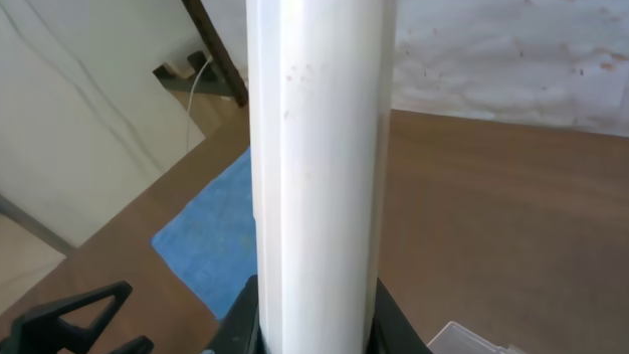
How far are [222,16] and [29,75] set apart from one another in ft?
3.128

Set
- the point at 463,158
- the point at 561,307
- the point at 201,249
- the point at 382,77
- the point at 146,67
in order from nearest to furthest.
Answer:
the point at 382,77, the point at 561,307, the point at 463,158, the point at 201,249, the point at 146,67

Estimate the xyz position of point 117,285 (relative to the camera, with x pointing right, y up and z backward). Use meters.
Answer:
(-0.196, -0.107, -0.322)

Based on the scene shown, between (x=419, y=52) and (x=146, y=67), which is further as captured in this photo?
(x=146, y=67)

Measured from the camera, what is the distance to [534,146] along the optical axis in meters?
0.469

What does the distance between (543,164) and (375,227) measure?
477 millimetres

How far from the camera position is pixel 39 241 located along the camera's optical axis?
1.441 meters

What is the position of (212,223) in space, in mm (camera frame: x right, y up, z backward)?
(-193, -88, -620)

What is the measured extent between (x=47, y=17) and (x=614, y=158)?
1.721 m

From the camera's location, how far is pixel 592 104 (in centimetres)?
42.9

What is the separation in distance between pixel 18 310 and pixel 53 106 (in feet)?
3.228

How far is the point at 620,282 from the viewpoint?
0.318 meters

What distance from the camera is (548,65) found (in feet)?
1.420

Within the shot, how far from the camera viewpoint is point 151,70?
1.548 m

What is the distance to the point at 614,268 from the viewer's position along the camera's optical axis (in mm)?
328

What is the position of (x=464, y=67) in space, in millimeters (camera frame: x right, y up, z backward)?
(232, 169, -509)

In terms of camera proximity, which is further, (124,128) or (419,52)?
(124,128)

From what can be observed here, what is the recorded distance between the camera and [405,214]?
0.471 m

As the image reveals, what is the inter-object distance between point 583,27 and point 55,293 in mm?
974

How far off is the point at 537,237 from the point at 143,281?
0.610 m

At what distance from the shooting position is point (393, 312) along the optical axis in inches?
3.11

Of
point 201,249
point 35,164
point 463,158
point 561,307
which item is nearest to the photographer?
point 561,307

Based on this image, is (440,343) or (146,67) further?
(146,67)
